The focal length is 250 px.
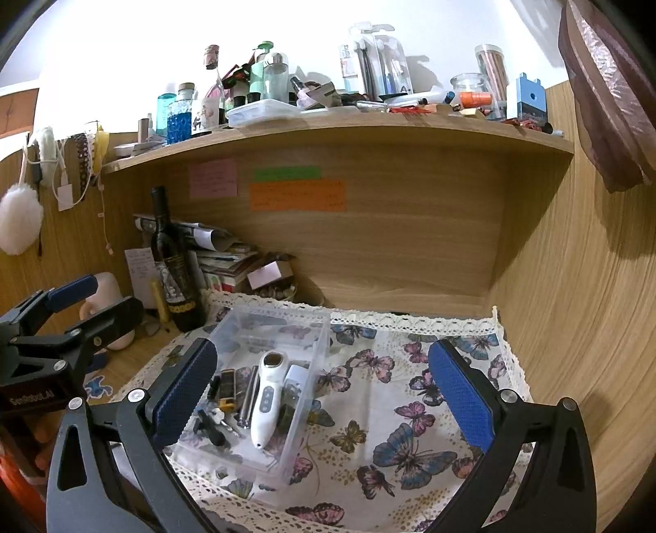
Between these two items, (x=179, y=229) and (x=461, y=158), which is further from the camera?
(x=179, y=229)

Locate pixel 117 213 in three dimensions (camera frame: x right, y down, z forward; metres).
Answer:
(-0.447, -0.127, 0.410)

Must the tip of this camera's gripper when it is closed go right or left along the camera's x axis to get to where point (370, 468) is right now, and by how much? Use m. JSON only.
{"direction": "right", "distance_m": 0.053}

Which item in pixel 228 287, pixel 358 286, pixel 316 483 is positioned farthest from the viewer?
pixel 358 286

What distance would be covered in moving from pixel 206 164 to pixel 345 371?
52.6cm

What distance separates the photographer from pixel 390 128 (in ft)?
0.77

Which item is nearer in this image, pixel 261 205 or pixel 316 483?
pixel 316 483

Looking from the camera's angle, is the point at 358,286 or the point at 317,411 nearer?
the point at 317,411

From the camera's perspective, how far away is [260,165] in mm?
482

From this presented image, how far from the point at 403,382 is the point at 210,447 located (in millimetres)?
281

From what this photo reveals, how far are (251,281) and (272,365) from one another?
22.0 centimetres

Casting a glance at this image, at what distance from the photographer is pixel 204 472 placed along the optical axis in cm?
19.6

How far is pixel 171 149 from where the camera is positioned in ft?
0.93

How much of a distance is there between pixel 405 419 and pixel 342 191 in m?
0.40

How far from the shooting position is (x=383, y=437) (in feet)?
0.83

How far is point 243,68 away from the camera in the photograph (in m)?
0.34

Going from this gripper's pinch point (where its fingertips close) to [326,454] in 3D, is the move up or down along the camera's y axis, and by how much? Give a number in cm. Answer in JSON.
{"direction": "down", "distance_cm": 17.2}

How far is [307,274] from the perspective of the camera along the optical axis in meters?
0.56

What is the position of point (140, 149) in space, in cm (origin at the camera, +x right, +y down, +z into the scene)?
(-31.7, -21.5, 32.0)

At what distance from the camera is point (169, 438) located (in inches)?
2.30

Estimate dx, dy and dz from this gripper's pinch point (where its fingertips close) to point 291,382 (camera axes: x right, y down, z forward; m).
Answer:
(-0.040, 0.109, 0.179)

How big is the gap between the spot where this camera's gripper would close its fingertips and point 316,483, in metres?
0.20

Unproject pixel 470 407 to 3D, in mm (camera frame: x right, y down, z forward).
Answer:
(51, 47, 66)

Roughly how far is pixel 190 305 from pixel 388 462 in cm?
43.1

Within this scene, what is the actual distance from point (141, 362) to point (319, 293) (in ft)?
1.34

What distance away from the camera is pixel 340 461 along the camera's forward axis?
226mm

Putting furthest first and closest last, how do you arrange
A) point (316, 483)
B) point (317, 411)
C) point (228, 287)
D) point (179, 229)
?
point (228, 287) → point (179, 229) → point (317, 411) → point (316, 483)
